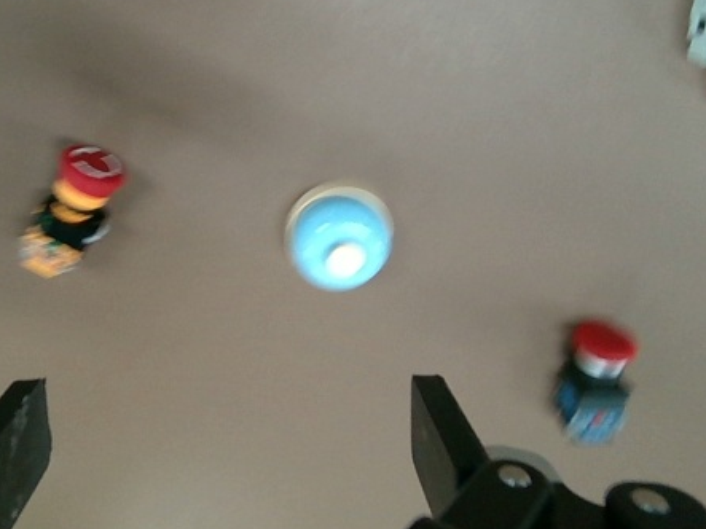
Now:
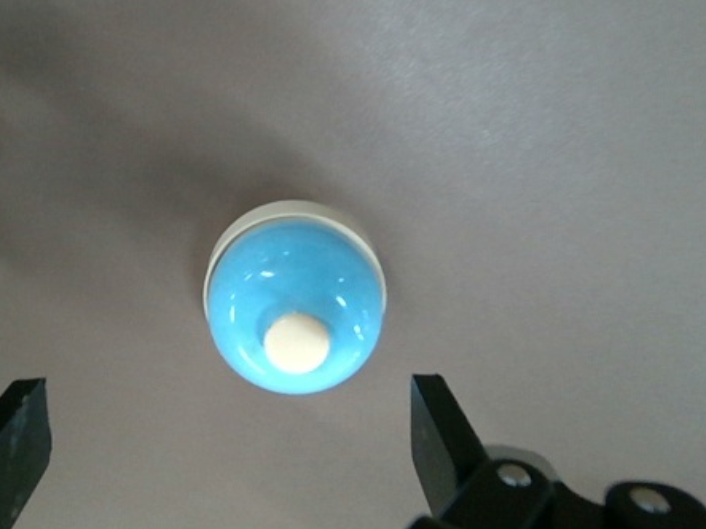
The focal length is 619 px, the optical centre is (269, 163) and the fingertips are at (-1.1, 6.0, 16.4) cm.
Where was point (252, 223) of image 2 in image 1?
[308, 202]
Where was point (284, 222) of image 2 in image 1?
[325, 198]
